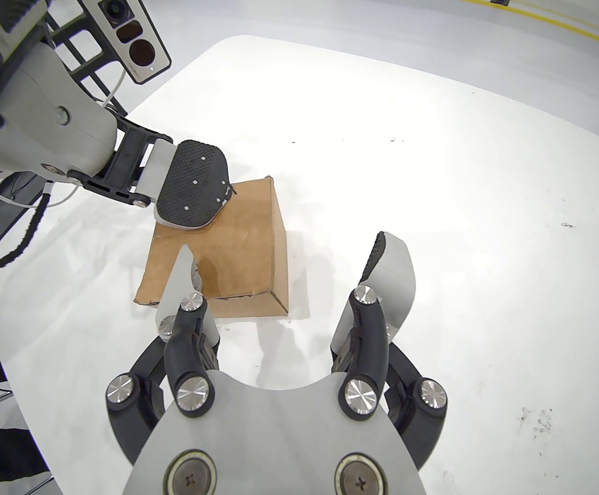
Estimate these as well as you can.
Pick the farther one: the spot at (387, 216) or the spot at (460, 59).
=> The spot at (460, 59)
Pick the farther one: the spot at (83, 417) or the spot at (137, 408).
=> The spot at (83, 417)
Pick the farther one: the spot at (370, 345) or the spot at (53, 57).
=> The spot at (53, 57)
